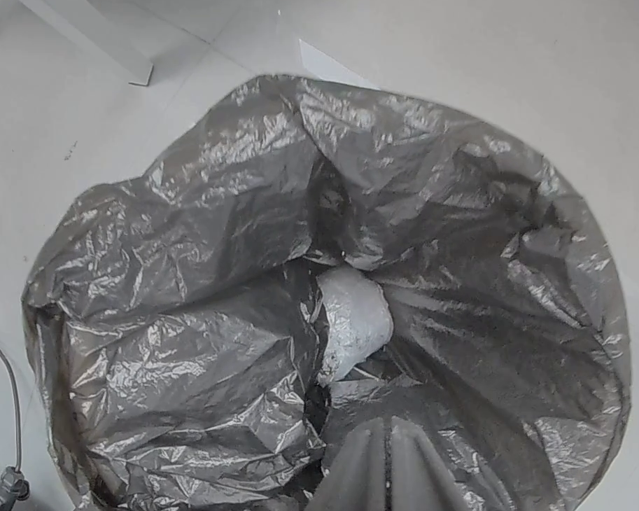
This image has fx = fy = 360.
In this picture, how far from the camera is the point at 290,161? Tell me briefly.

It's 10.7 centimeters away.

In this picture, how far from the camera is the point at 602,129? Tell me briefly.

It's 34.6 centimeters away.

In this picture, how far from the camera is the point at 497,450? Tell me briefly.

It's 15.0 centimeters away.

